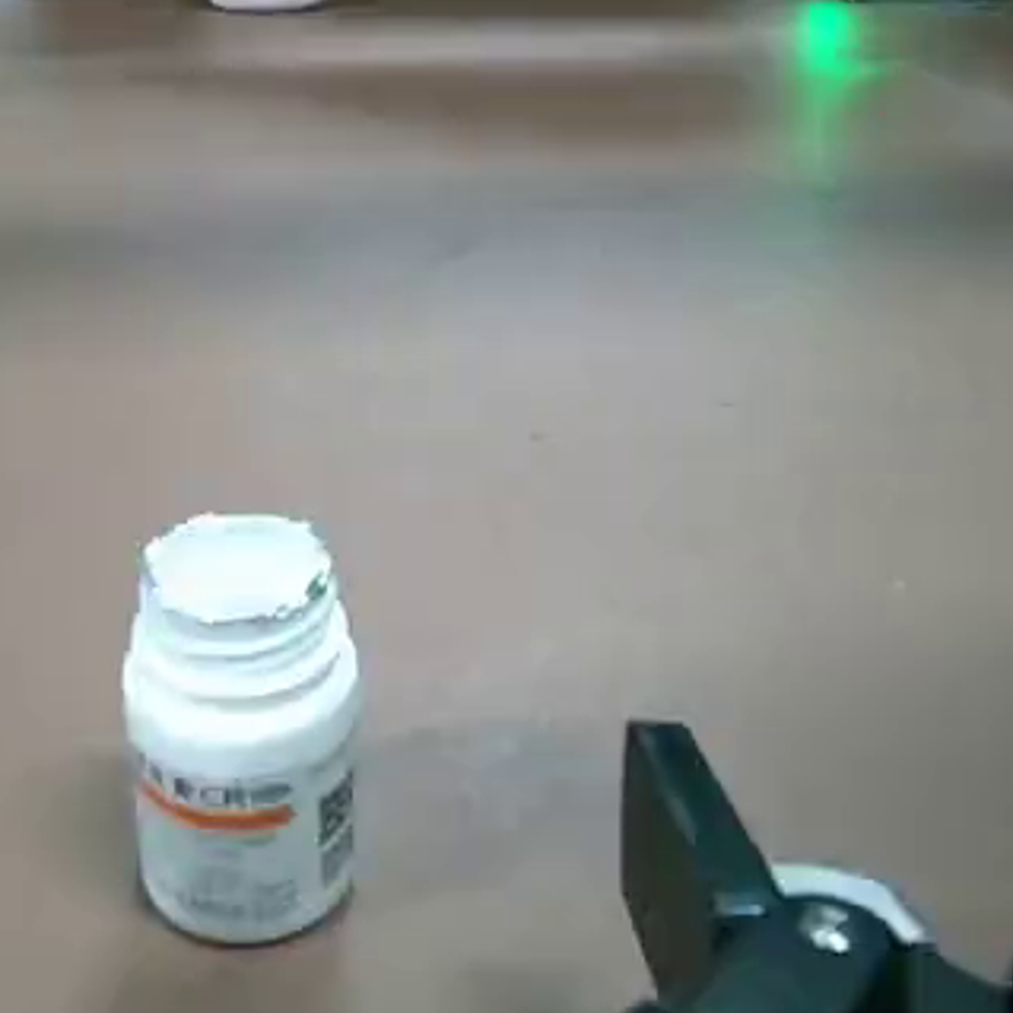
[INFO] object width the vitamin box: 0.031 m
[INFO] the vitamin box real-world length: 0.062 m
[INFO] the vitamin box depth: 0.164 m
